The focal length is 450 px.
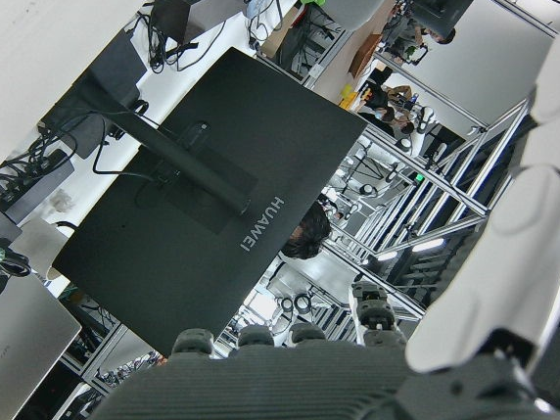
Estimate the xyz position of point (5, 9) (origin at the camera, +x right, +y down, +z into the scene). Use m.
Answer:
(-0.266, -0.195, 0.433)

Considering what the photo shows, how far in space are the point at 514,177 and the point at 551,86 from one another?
2.1 centimetres

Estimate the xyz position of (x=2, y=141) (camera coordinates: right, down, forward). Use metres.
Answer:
(-0.331, -0.082, 0.536)

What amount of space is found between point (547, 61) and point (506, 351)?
0.066 meters

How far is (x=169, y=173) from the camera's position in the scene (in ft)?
2.651

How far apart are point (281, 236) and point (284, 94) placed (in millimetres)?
272

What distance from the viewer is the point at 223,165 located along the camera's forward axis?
0.807 m

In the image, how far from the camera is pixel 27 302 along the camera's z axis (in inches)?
33.43

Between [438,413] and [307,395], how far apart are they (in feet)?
0.085

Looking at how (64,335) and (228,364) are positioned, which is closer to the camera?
(228,364)

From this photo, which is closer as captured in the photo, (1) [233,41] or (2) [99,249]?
(2) [99,249]

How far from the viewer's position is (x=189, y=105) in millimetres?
849

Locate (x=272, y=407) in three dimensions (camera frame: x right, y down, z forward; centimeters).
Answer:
(-0.1, 3.9, 9.1)

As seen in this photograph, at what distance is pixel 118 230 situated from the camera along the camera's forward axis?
30.95 inches

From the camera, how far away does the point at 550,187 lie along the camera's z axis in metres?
0.086

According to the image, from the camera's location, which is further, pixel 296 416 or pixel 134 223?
pixel 134 223

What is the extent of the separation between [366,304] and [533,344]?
102 mm

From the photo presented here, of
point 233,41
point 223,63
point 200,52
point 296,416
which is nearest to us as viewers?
point 296,416

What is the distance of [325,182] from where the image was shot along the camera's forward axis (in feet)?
2.596

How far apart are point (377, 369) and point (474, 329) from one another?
0.087 ft

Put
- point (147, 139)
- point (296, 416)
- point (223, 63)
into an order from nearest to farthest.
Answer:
point (296, 416) → point (147, 139) → point (223, 63)

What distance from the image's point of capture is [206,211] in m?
0.784

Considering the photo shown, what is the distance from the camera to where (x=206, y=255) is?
762 mm
